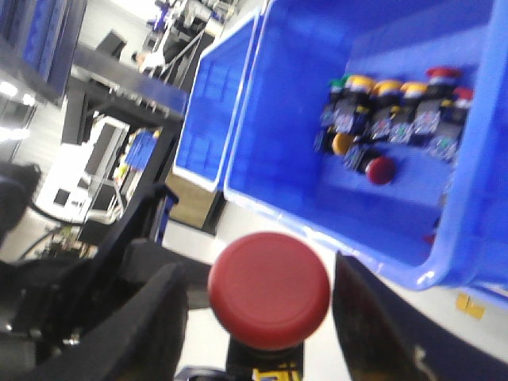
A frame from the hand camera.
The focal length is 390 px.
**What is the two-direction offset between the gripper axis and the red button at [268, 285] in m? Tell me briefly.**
Correction is 0.002 m right and 0.006 m up.

